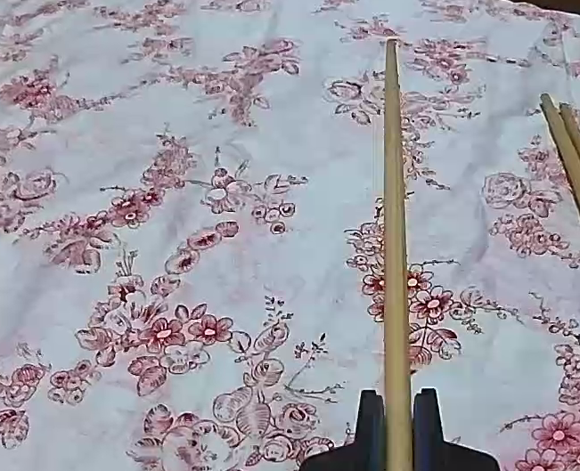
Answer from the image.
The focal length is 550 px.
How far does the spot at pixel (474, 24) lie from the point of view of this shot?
Depth: 0.272 meters.
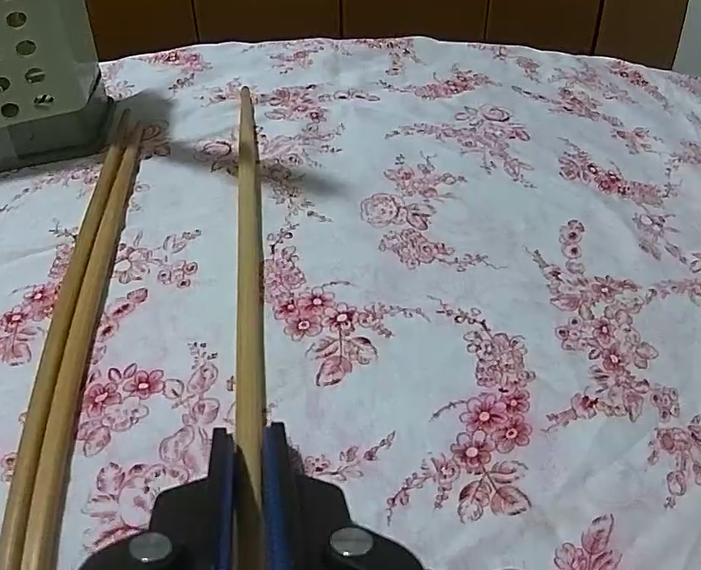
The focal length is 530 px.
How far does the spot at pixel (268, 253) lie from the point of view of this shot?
Depth: 0.181 meters.
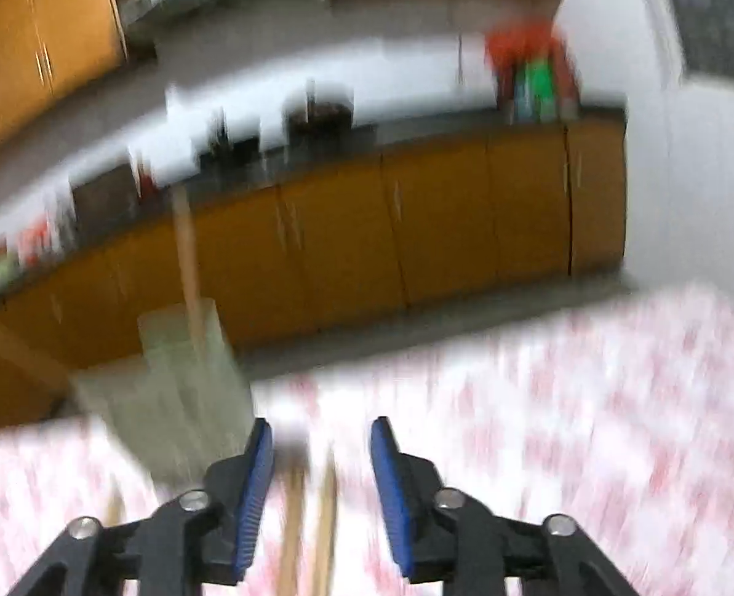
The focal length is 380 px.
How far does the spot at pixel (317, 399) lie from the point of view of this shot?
Depth: 0.407 meters.
